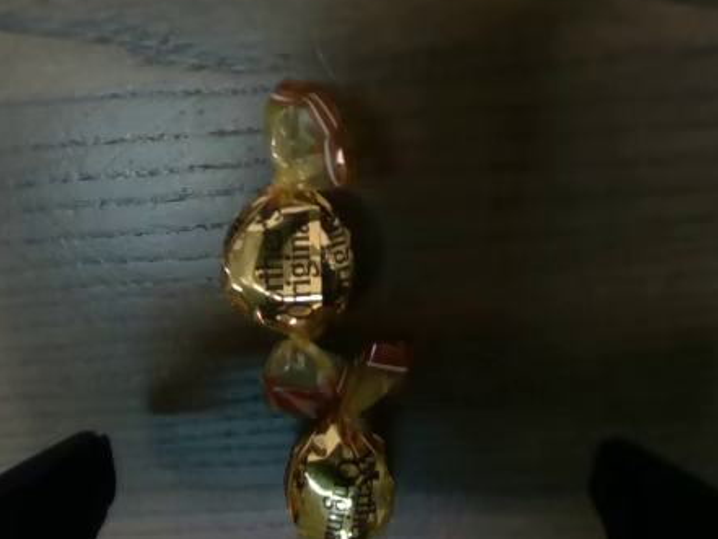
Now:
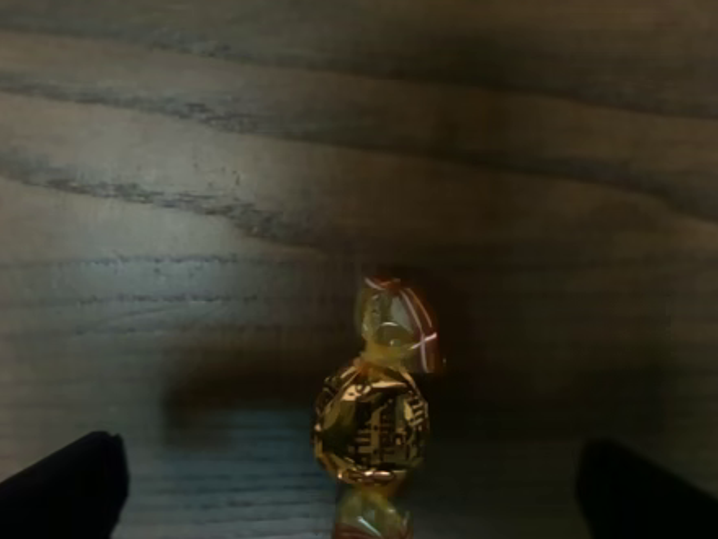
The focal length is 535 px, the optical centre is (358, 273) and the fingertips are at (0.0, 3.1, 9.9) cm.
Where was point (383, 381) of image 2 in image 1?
[295, 206]
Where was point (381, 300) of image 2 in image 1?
[289, 114]
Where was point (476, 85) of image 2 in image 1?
out of view
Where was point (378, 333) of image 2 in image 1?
[286, 153]
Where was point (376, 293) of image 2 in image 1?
[283, 107]
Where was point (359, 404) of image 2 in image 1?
[267, 231]
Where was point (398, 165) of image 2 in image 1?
out of view
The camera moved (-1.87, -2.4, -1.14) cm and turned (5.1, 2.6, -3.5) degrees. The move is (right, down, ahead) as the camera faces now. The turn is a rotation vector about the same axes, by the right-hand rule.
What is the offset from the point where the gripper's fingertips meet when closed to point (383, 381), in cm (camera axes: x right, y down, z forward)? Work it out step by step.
In image 1: (295, 206)
Lens distortion: small
With the camera's turn undone = (295, 206) rotated by (-5.1, -2.6, 3.5) degrees = (274, 249)
Disparity in y = 249 - 381 = -132 px
Pixels from centre = 249 - 273 = -24 px
Depth = (focal length * move down - pixels from centre * move ahead) / disparity = (535 * (-2.4) - (-24) * (-1.14)) / (-132) = (-1284 - 27.36) / (-132) = -1311.36 / (-132) = 9.9 cm
Right of the camera = (x - centre x) * depth / focal length = (383 - 358) * 9.9 / 535 = 0.5 cm
Down from the camera = (y - centre y) * depth / focal length = (381 - 273) * 9.9 / 535 = 2.0 cm
Offset = (right, down, depth) - fingertips = (0.5, 2.0, 9.9) - (0.0, 3.1, 9.9) = (0.5, -1.1, 0.0) cm
Would closing now pinch that exact spot? yes
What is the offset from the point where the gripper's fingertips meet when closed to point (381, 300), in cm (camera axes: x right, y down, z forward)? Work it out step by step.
In image 1: (289, 114)
Lens distortion: small
With the camera's turn undone = (289, 114) rotated by (-5.1, -2.6, 3.5) degrees = (274, 159)
Disparity in y = 159 - 300 = -141 px
Pixels from centre = 159 - 273 = -114 px
Depth = (focal length * move down - pixels from centre * move ahead) / disparity = (535 * (-2.4) - (-114) * (-1.14)) / (-141) = (-1284 - 129.96) / (-141) = -1413.96 / (-141) = 10.0 cm
Right of the camera = (x - centre x) * depth / focal length = (381 - 358) * 10.0 / 535 = 0.4 cm
Down from the camera = (y - centre y) * depth / focal length = (300 - 273) * 10.0 / 535 = 0.5 cm
Offset = (right, down, depth) - fingertips = (0.4, 0.5, 10.0) - (0.0, 3.1, 9.9) = (0.4, -2.6, 0.1) cm
Would closing now pinch that exact spot? no
